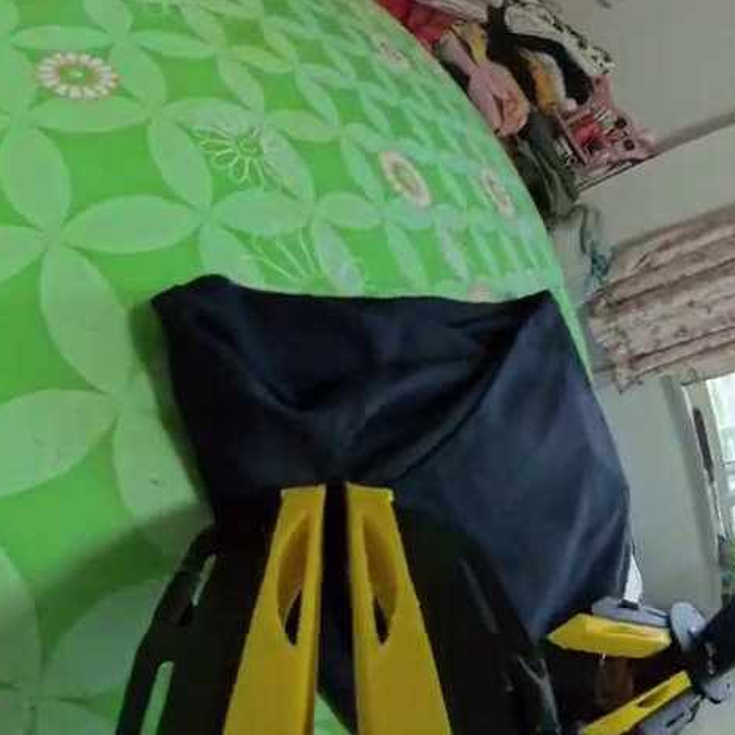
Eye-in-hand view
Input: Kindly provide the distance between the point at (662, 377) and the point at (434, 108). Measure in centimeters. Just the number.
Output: 243.4
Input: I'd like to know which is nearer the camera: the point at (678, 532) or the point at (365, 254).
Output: point at (365, 254)
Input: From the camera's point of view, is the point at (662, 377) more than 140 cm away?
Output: Yes
